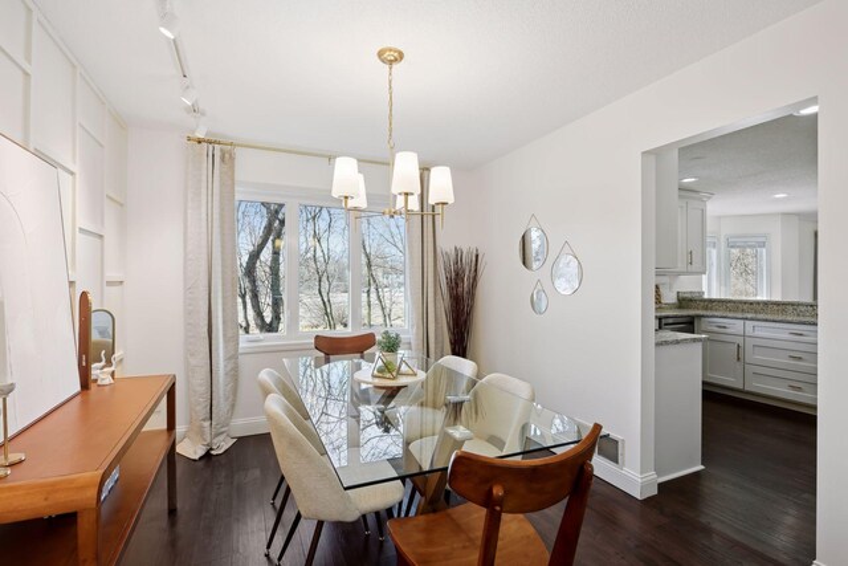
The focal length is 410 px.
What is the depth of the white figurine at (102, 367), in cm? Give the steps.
Opposite edges: (103, 350), (103, 385)
Actual size ≈ 17.1 cm
Size in the image = 385 - 350 = 35 px
Depth = focal length · actual size / size in the image = 410 · 17.1 / 35 = 200.3 cm
